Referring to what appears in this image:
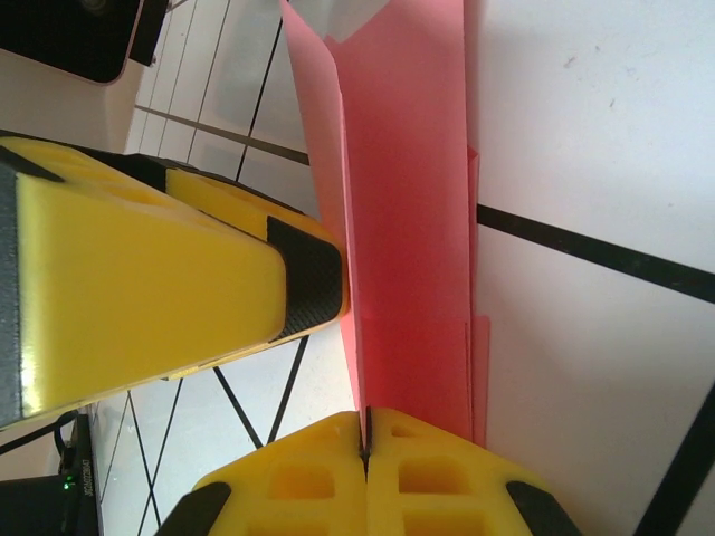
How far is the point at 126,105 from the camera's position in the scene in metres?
0.531

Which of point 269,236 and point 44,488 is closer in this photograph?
point 269,236

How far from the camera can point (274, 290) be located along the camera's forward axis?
0.248 feet

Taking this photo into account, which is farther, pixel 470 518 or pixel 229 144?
pixel 229 144

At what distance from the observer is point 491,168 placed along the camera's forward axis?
94mm

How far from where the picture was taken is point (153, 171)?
0.121 m

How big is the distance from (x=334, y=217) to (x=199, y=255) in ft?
0.239

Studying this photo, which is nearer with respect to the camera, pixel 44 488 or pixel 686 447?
pixel 686 447

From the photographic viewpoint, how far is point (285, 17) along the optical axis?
194mm

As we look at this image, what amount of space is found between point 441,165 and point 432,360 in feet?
0.146

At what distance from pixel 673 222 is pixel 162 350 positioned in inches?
3.15

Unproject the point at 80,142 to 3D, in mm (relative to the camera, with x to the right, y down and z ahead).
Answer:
(-80, -38, 127)

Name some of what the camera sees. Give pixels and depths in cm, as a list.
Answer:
- tiled table [581, 112]: 8.0 cm

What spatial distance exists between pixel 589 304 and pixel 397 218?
5.2 cm

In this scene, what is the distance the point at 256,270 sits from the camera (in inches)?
2.91

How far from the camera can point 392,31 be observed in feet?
0.406

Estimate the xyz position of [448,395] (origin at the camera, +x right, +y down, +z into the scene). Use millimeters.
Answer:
(19, 26, 92)

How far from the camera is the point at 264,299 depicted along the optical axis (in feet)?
0.246
